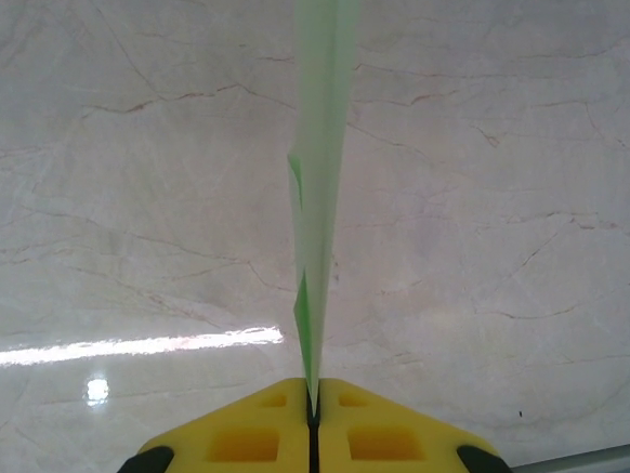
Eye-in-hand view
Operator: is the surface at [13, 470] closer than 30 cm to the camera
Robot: Yep
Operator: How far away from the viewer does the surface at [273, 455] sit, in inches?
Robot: Around 2.8 in
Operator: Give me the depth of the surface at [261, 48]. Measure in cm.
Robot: Around 19.9 cm
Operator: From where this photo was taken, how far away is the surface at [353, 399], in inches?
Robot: Around 3.1 in
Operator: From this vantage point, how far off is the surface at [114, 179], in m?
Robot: Around 0.193 m
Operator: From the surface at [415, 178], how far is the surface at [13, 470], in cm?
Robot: Around 25.6 cm
